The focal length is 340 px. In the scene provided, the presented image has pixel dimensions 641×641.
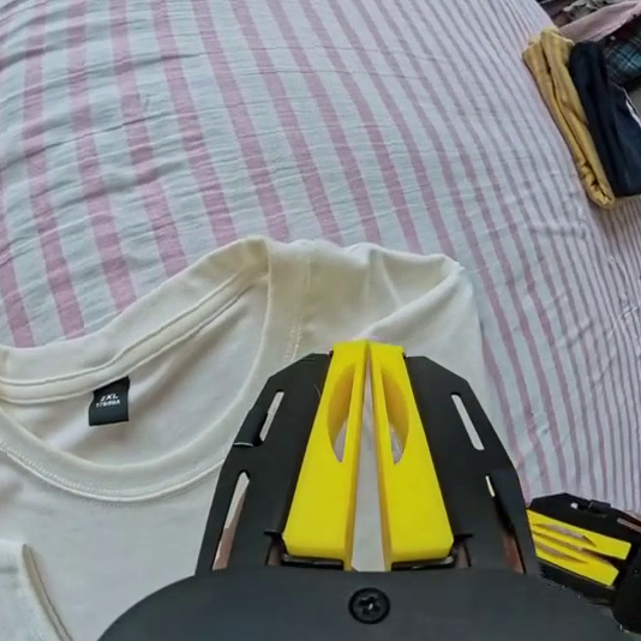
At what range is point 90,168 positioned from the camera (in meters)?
0.20

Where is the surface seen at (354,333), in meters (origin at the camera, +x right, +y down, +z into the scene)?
(0.026, 0.009, 0.253)

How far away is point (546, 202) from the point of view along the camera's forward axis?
1.310 feet

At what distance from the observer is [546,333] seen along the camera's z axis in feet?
1.19

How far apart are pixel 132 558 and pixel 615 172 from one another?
78.4 centimetres

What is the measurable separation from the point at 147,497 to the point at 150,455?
2.9 cm

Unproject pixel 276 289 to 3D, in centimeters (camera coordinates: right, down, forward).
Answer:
(-2.8, -2.0, 21.4)

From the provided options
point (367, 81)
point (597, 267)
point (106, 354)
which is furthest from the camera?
point (597, 267)

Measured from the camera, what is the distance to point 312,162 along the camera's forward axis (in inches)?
10.40

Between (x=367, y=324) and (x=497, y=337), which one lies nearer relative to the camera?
(x=367, y=324)

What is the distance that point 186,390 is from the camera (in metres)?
0.21

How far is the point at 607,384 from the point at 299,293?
0.53 metres

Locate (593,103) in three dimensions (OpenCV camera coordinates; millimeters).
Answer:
(448, -383, 387)

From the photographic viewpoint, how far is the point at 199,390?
0.21 meters

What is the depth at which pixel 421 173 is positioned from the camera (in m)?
0.31

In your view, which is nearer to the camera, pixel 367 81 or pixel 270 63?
pixel 270 63

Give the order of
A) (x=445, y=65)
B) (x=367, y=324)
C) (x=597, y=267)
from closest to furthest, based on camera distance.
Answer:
(x=367, y=324) < (x=445, y=65) < (x=597, y=267)

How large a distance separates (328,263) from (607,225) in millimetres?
605

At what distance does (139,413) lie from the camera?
194mm

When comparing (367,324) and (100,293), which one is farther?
(367,324)

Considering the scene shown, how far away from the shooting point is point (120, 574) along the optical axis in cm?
17.2

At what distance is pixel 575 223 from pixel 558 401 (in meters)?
0.28

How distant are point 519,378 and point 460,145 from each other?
0.28 m
